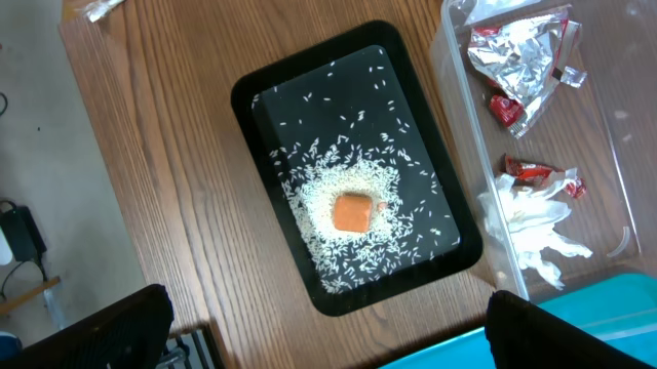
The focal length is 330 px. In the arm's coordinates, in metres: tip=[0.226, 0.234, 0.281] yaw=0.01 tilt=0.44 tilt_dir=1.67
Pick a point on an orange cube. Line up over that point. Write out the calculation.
Orange cube: at (352, 209)
Where the gripper would land: (338, 211)
Offset right in the image ≈ 0.015 m
Offset up in the image ≈ 0.003 m
Image right, in the arm's axes = (cos(yaw), sin(yaw)) = (cos(0.01), sin(0.01)) = (1.000, 0.010)
Image up, in the arm's axes = (-sin(yaw), cos(yaw)) = (-0.010, 1.000)
Move = offset right × image right + offset up × image up = 0.015 × (1.000, 0.010) + 0.003 × (-0.010, 1.000) = (0.015, 0.003) m
Goal = tip + move = (0.226, 0.234) + (0.015, 0.003) = (0.241, 0.237) m
Distance to move = √(0.015² + 0.003²) = 0.015 m
Lined up before the move (within 0.02 m)? 0.015 < 0.02, so yes
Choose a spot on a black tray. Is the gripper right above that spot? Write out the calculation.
Black tray: at (375, 36)
Where the gripper would land: (338, 211)
Offset right in the image ≈ 0.039 m
Offset up in the image ≈ 0.193 m
Image right, in the arm's axes = (cos(yaw), sin(yaw)) = (cos(0.01), sin(0.01)) = (1.000, 0.010)
Image up, in the arm's axes = (-sin(yaw), cos(yaw)) = (-0.010, 1.000)
Move = offset right × image right + offset up × image up = 0.039 × (1.000, 0.010) + 0.193 × (-0.010, 1.000) = (0.037, 0.193) m
Goal = tip + move = (0.226, 0.234) + (0.037, 0.193) = (0.263, 0.427) m
Distance to move = √(0.037² + 0.193²) = 0.197 m
Lined up (within 0.02 m)? 0.197 ≥ 0.02, so no
